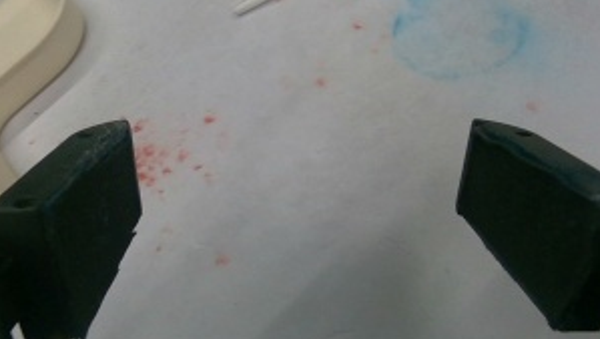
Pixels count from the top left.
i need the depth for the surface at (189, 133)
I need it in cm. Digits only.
17.0
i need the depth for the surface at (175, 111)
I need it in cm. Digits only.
17.7
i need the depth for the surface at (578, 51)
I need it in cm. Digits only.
14.6
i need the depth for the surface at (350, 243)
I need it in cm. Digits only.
13.4
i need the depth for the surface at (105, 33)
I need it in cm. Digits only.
21.4
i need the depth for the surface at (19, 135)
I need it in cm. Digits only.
19.4
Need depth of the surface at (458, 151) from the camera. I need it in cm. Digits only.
13.9
